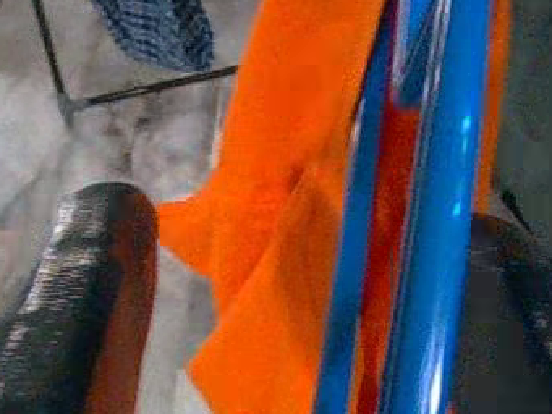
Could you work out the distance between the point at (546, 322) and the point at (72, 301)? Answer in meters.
0.049 m
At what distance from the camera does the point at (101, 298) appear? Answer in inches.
2.7 in
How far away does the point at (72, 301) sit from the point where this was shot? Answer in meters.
0.066 m
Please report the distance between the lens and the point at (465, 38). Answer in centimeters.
8.2 cm
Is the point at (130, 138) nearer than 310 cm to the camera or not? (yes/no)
Yes
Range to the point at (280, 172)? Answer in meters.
0.189 m
